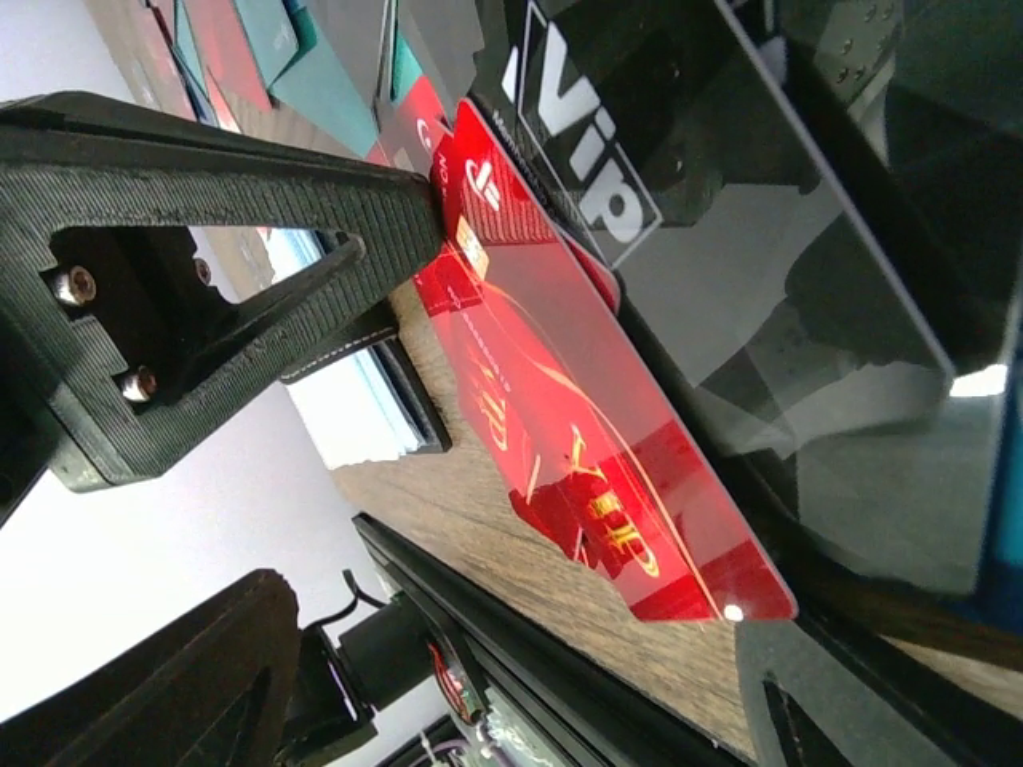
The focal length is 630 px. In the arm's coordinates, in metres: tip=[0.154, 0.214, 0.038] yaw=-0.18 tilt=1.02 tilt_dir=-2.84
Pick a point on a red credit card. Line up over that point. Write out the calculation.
Red credit card: pixel (605, 472)
Where the gripper would land: (645, 522)
Error right in the image ≈ -0.011 m
Error up in the image ≈ 0.002 m
Image right, in the arm's axes = (cos(yaw), sin(yaw)) = (cos(-0.18), sin(-0.18)) = (0.984, -0.179)
Image up, in the arm's axes = (-sin(yaw), cos(yaw)) = (0.179, 0.984)
Move = error right × image right + error up × image up = -0.011 × (0.984, -0.179) + 0.002 × (0.179, 0.984) = (-0.010, 0.004) m
New position = tip + move = (0.154, 0.214) + (-0.010, 0.004) = (0.144, 0.218) m
Length of the move = √((-0.010)² + 0.004²) = 0.011 m
Lined up before the move (within 0.02 m)? 0.011 < 0.02, so yes
